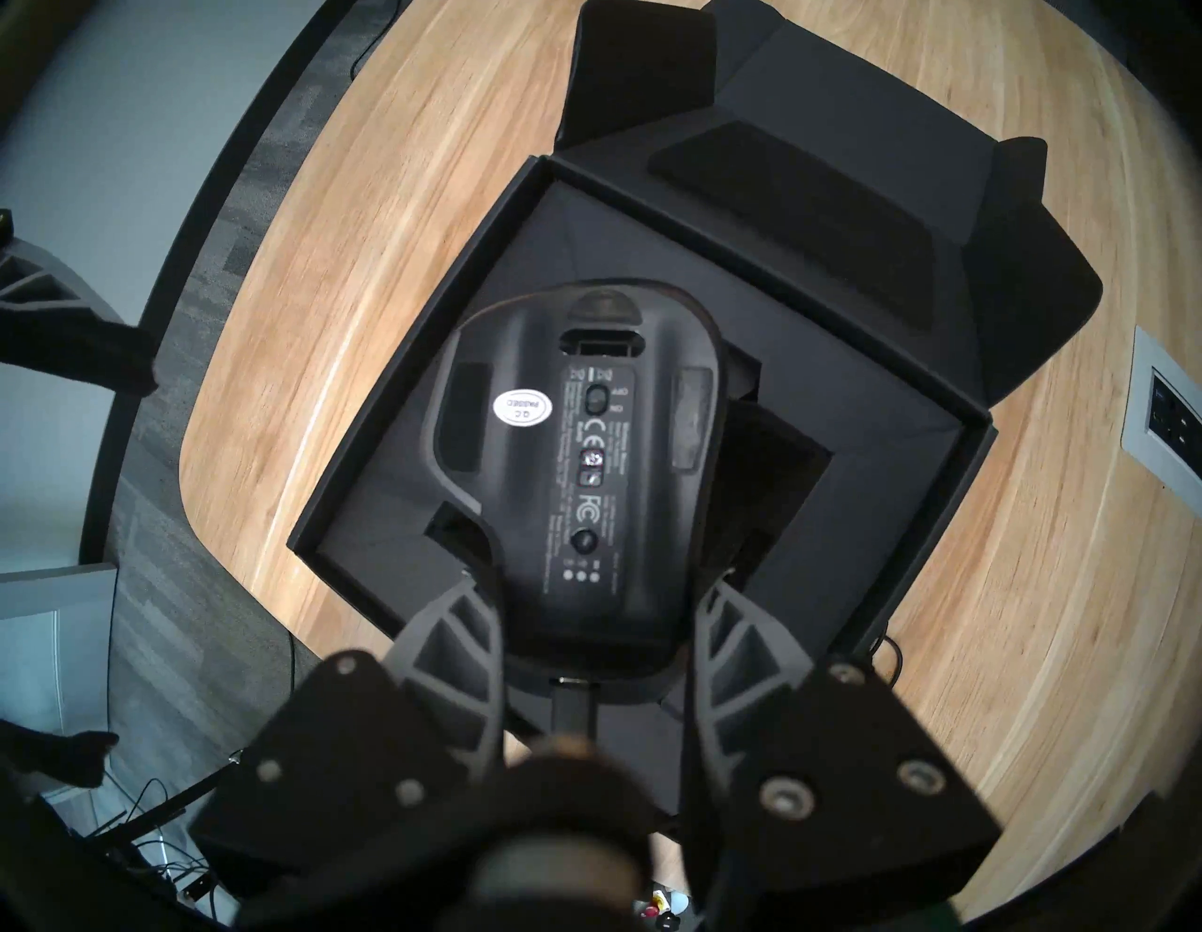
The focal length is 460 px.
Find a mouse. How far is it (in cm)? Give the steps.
Location: (572, 455)
Edge pixels: (568, 284), (577, 673)
Apparent size = sqrt((577 - 568)^2 + (673 - 284)^2) = 389 px
Real size ≈ 9.7 cm
Distance = focal length * real size / apparent size = 460 * 9.7 / 389 = 11.5 cm
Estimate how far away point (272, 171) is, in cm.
127.3
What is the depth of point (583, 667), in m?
0.104
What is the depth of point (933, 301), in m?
0.201
